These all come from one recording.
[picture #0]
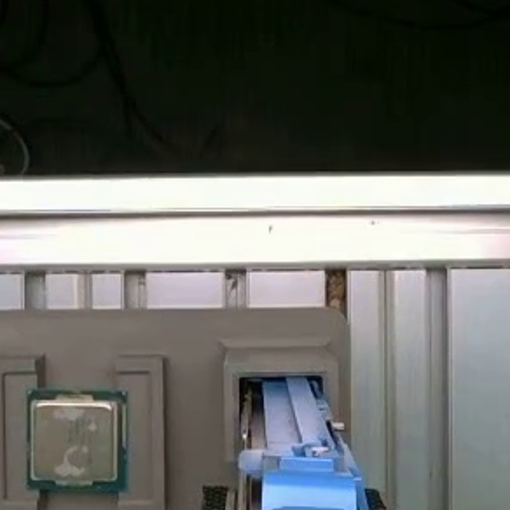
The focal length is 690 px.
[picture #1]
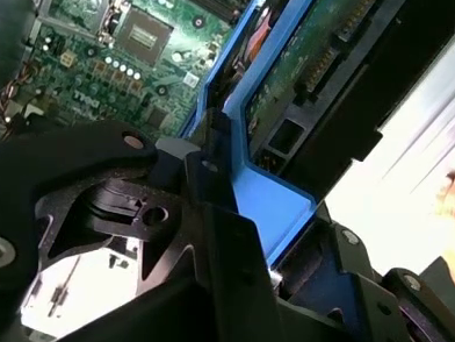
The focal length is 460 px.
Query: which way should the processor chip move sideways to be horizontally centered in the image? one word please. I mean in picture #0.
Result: right
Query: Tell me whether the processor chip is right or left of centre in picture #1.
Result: left
